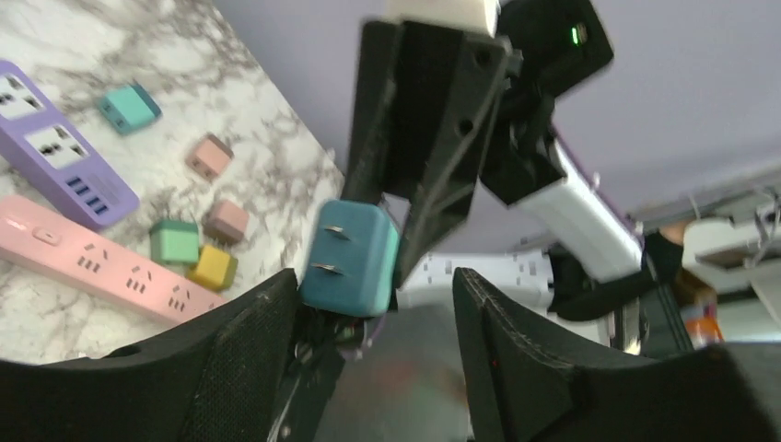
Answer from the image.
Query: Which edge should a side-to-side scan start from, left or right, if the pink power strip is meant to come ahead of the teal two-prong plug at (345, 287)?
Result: Left
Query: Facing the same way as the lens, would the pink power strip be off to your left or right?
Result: Left
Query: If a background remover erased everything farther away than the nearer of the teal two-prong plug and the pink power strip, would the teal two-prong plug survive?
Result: Yes
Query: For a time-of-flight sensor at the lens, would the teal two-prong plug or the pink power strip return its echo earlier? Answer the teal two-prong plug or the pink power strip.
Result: The teal two-prong plug
